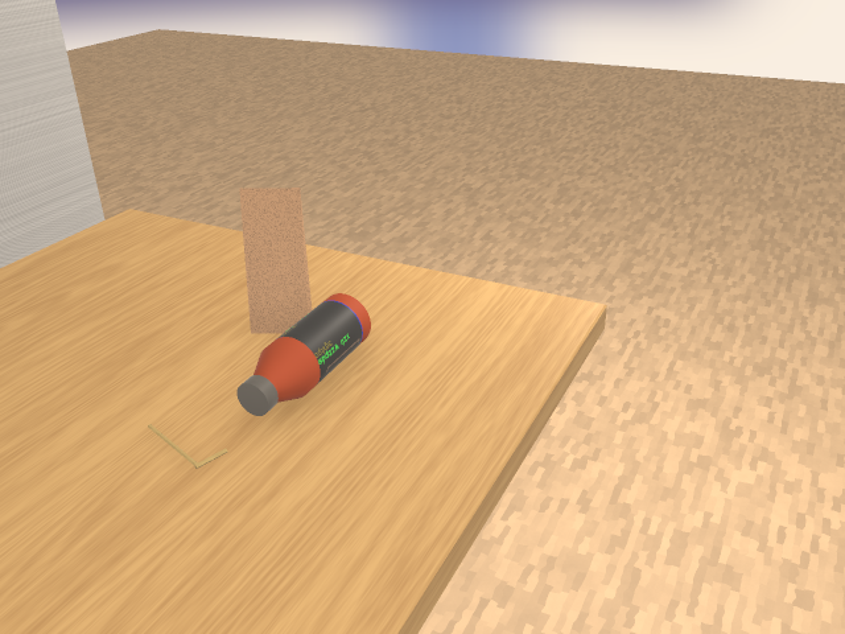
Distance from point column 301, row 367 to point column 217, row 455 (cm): 9
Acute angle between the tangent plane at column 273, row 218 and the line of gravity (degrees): 13
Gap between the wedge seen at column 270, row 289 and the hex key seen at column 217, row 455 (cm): 15
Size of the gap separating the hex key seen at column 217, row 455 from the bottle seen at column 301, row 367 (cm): 4
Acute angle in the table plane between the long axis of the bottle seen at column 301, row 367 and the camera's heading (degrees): 27
